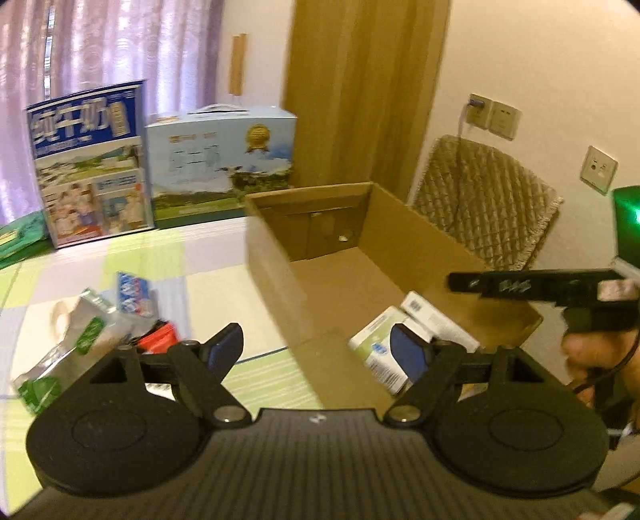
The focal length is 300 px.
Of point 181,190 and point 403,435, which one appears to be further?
point 181,190

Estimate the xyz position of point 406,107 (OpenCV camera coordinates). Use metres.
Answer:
(0.264, -0.442, 0.786)

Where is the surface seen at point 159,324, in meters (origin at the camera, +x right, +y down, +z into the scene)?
(-0.194, 0.084, 0.324)

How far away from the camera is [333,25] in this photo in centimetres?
54.4

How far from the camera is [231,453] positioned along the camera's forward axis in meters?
0.047

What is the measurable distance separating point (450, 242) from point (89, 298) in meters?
0.472

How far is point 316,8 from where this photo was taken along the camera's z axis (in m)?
0.500

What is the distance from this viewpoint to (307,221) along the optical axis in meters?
0.450

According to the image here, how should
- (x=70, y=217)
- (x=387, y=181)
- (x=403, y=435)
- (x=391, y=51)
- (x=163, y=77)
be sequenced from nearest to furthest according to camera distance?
(x=403, y=435) → (x=70, y=217) → (x=391, y=51) → (x=387, y=181) → (x=163, y=77)

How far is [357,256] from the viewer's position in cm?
52.3

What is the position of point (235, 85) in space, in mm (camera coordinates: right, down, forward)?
(-275, -572, 856)

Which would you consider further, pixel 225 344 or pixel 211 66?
pixel 211 66

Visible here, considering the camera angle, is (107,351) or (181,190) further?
(181,190)

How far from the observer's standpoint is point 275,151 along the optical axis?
0.530m

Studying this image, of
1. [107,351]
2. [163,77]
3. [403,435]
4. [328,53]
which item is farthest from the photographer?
[163,77]

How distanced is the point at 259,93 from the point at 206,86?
2.082ft

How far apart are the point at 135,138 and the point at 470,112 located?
832 millimetres

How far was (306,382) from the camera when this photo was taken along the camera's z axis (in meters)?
0.316

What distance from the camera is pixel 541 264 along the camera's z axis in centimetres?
62.7

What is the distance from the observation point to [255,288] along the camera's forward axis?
0.429 m

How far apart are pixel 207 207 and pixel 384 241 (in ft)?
1.081

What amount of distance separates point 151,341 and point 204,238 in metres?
0.256

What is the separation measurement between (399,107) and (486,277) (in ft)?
2.445
